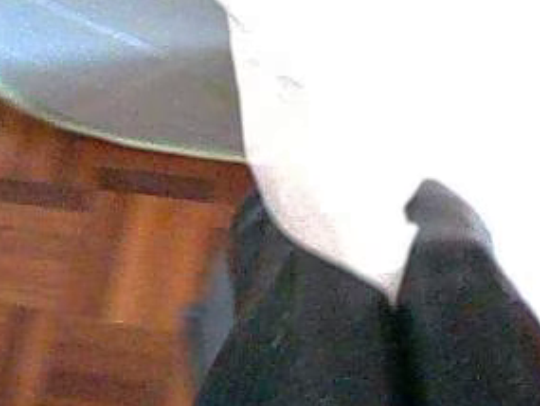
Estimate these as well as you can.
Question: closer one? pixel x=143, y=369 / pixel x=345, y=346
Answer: pixel x=345, y=346

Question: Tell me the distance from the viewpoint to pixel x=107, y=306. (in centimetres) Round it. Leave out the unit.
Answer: 73

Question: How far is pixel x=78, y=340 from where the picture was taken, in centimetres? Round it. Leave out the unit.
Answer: 73

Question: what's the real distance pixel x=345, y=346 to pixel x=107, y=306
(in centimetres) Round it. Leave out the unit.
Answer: 69

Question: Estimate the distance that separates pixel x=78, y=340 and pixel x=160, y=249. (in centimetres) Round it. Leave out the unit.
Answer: 11

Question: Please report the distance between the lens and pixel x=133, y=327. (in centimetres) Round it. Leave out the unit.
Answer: 72

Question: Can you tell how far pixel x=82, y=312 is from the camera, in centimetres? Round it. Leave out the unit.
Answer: 73

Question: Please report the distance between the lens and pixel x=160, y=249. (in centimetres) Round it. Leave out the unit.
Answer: 73

